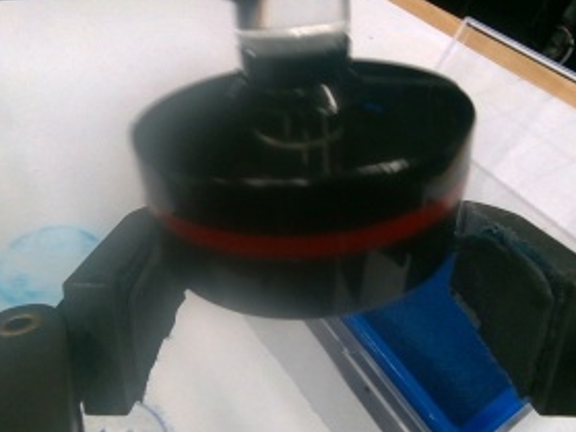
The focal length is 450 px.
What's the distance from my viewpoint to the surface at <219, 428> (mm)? 157 mm
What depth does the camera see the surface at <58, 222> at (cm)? 21.3 cm
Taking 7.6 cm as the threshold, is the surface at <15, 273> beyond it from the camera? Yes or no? yes
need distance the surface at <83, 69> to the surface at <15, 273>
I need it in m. 0.177 m
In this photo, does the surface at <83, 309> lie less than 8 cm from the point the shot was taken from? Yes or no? yes
